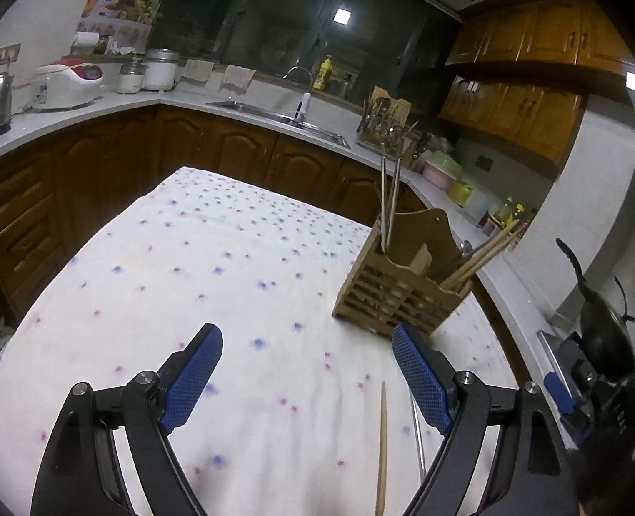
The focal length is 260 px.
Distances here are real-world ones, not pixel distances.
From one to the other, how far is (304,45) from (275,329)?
1.958m

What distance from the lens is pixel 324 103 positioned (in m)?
1.502

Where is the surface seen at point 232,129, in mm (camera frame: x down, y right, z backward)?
(-641, -419, -1121)

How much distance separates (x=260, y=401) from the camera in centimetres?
21.7

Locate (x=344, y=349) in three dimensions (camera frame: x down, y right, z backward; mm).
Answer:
(115, 35, -310)

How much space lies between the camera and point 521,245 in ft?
2.595

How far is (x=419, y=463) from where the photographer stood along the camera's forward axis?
0.204 m

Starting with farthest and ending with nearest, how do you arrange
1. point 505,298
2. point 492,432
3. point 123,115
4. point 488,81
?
point 488,81, point 123,115, point 505,298, point 492,432

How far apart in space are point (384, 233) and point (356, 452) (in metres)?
0.238

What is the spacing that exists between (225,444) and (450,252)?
0.353 meters

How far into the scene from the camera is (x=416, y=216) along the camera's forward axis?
0.320 m

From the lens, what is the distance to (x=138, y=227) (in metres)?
0.319

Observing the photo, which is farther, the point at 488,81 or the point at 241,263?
the point at 488,81

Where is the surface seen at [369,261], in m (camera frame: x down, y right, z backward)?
(0.004, 0.061, -0.297)

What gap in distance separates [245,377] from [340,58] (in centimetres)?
199.9

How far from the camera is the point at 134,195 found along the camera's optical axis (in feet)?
3.854

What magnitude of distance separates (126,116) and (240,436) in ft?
4.256

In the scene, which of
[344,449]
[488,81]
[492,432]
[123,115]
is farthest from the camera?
[488,81]

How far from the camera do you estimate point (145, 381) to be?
0.204ft

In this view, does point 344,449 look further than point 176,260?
No

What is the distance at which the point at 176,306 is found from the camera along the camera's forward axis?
25.8 cm

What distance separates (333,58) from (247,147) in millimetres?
1044

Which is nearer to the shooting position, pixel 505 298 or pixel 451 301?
pixel 451 301
